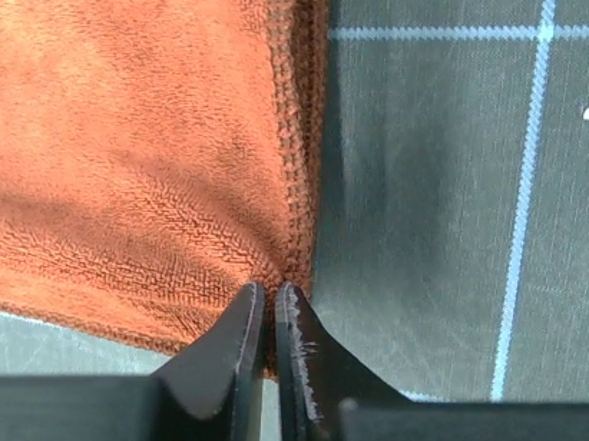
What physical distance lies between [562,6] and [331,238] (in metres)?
0.09

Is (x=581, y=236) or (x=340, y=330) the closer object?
(x=581, y=236)

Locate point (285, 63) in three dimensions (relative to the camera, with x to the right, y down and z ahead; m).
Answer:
(-0.002, -0.041, 0.147)

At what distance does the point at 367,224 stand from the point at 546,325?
5.8cm

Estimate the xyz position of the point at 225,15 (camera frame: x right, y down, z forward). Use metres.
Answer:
(-0.019, -0.058, 0.158)

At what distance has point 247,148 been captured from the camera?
0.538 ft

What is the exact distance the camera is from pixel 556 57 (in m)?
0.14

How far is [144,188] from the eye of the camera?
17.5 centimetres

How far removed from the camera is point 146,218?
17.3 cm

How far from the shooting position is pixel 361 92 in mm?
163

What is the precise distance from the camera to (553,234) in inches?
6.01

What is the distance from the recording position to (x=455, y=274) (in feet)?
0.54

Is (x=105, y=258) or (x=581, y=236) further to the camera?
(x=105, y=258)

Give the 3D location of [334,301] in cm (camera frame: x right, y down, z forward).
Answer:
(1.3, 2.6, 17.9)

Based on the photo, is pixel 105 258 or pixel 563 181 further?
pixel 105 258

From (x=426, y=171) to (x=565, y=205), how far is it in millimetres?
38

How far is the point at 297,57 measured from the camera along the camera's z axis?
15.0cm

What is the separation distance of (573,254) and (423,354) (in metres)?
0.05

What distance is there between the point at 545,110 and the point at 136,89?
11.8 cm

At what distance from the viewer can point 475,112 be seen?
0.504 ft
